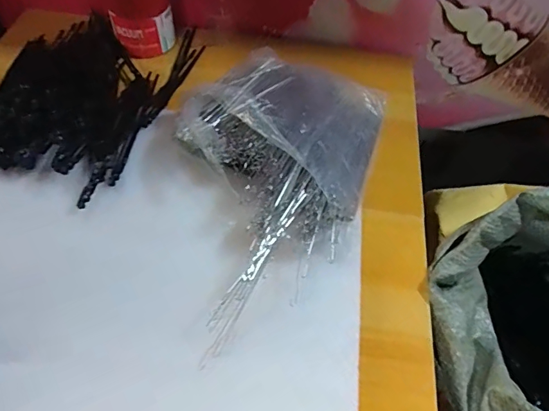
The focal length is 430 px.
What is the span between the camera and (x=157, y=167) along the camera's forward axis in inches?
21.71

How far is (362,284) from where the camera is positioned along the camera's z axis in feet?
1.49

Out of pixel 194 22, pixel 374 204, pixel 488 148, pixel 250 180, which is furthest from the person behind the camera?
pixel 488 148

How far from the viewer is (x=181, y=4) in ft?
2.65

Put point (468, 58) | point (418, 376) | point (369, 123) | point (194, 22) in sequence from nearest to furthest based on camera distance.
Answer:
point (418, 376) → point (369, 123) → point (468, 58) → point (194, 22)

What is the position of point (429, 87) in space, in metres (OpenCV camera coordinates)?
(0.289, -0.221, 0.795)

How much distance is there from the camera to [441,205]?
599 mm

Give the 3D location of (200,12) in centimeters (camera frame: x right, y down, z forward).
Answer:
(-14.7, -38.3, 84.7)

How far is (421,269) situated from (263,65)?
354 mm

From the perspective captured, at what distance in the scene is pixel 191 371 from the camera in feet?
1.27

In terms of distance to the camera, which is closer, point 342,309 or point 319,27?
point 342,309

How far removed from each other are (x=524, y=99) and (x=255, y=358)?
0.70 m

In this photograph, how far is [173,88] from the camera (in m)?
0.71

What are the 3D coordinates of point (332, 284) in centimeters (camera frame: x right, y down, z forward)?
(5.9, 7.9, 43.1)

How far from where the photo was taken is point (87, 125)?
547mm

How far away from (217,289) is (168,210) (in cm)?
14.3

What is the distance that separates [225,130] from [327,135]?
0.12 metres

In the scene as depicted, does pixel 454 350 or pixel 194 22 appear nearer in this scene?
pixel 454 350

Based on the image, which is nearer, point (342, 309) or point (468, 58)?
point (342, 309)

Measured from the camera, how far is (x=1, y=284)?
1.506ft

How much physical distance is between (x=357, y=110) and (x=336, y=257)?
23.1 centimetres

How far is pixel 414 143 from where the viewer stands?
1.910ft

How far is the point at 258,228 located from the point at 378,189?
0.17 meters
